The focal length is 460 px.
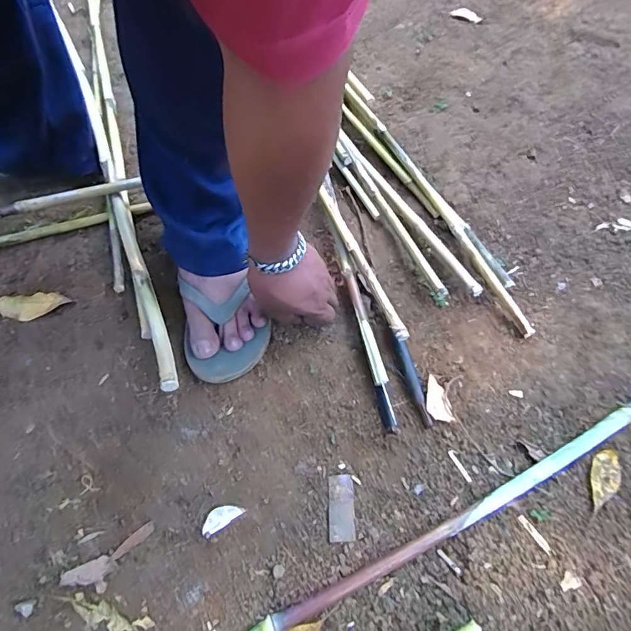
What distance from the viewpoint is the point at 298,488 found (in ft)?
1.624

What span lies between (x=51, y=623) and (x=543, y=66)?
111.5 cm

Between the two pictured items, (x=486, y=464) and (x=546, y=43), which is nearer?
(x=486, y=464)

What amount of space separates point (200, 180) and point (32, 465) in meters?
0.363

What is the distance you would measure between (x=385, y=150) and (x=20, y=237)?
0.552m

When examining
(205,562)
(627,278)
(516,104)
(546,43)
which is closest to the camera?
(205,562)

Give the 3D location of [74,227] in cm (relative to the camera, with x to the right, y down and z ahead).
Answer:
(-34.4, -12.6, 65.5)

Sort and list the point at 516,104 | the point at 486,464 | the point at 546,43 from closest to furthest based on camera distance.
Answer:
1. the point at 486,464
2. the point at 516,104
3. the point at 546,43

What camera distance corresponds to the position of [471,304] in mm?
617

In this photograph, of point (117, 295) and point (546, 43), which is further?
point (546, 43)

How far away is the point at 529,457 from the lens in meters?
0.511

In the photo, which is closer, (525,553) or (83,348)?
(525,553)

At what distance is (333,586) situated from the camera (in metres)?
0.446

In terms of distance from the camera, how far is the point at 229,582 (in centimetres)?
45.3

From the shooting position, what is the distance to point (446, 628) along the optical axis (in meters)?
0.431

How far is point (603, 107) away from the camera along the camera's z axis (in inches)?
32.36

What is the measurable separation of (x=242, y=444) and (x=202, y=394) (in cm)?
7.8

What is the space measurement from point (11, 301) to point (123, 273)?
0.475 feet

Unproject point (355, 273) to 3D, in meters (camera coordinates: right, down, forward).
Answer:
(0.052, -0.055, 0.598)

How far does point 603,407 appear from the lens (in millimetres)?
536

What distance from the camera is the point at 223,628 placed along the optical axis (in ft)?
1.423

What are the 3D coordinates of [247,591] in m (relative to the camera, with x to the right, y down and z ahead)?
(-0.066, 0.269, 0.448)

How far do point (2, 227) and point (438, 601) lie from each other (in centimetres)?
72.6
